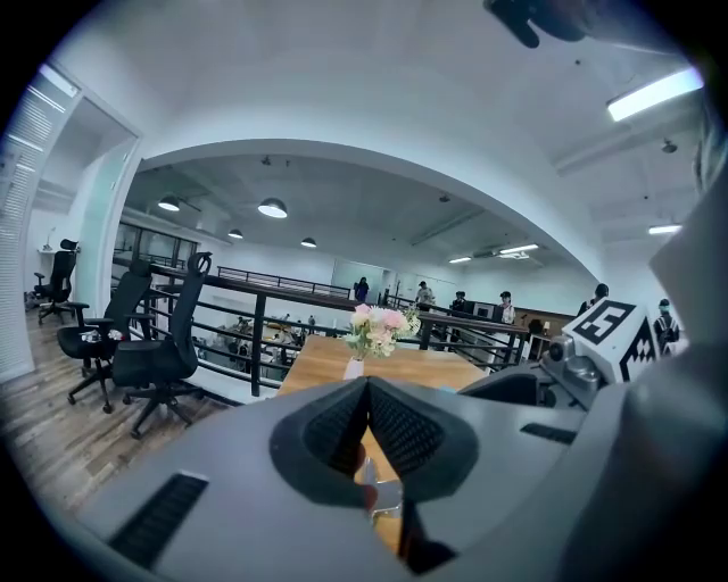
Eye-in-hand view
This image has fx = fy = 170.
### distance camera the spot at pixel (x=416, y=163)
111.8 centimetres

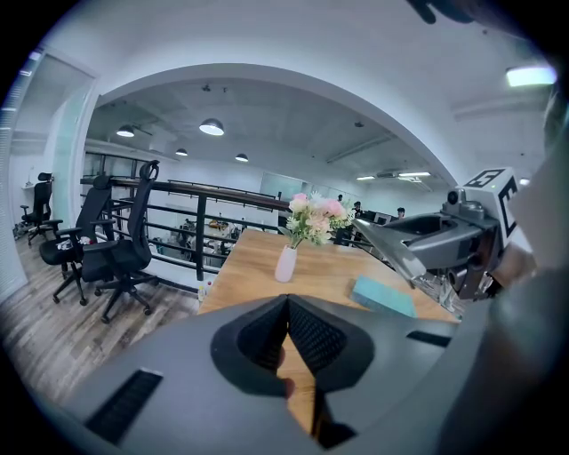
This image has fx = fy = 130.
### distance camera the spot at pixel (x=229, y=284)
35.9 centimetres

